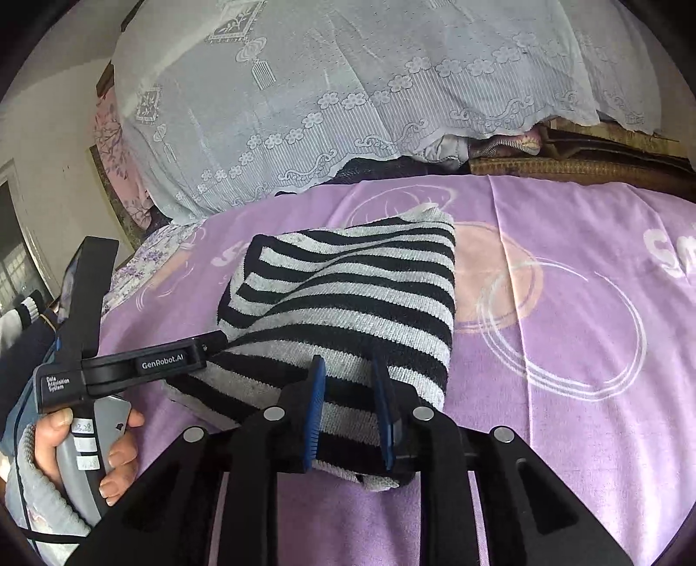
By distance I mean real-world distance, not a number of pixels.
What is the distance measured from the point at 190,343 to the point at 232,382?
0.04 meters

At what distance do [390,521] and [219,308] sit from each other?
20.9cm

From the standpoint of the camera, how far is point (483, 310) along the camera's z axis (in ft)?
0.58

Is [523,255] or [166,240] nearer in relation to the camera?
[523,255]

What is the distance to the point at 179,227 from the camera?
859 millimetres

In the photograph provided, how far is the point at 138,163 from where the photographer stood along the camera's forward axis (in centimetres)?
71.6

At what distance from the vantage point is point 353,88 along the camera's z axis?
0.44 m

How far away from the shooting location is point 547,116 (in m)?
0.30

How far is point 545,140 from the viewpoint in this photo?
0.36m

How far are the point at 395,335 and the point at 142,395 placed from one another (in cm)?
25.2

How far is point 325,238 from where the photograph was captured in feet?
0.86

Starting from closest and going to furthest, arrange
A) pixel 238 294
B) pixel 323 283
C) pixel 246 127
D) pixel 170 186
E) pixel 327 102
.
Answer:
1. pixel 323 283
2. pixel 238 294
3. pixel 327 102
4. pixel 246 127
5. pixel 170 186

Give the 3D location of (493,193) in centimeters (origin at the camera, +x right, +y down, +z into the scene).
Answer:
(17.8, -12.9, 28.4)

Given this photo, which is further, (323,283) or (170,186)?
(170,186)

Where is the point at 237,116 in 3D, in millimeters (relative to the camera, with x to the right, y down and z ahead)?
(-295, -471, 540)

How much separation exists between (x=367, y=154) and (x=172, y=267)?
49.3cm

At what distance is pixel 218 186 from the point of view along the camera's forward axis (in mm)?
701
